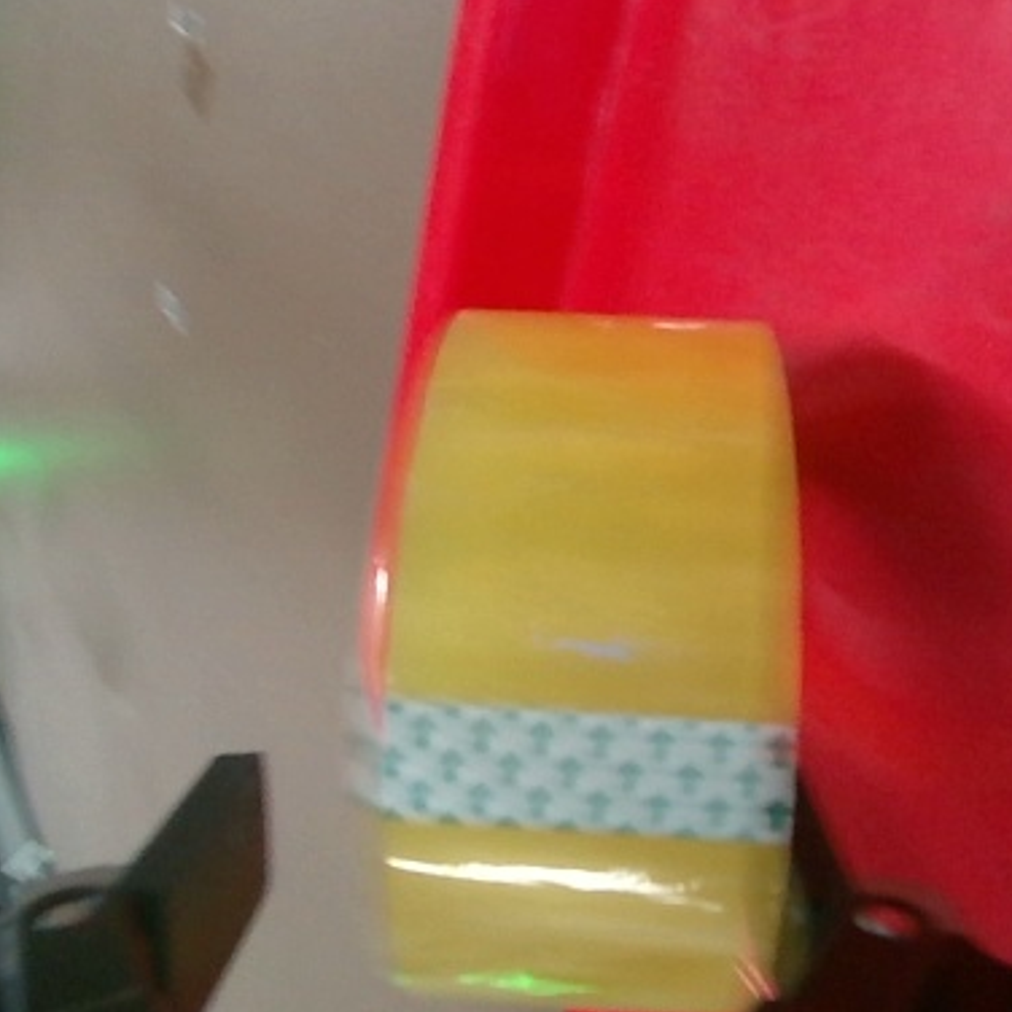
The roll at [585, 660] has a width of 5.2 cm.
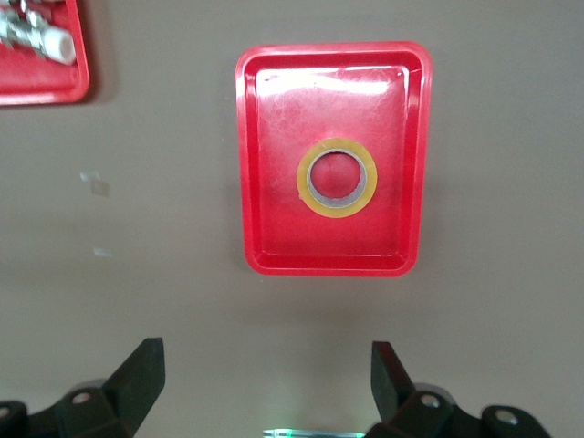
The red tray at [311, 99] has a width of 25.8 cm.
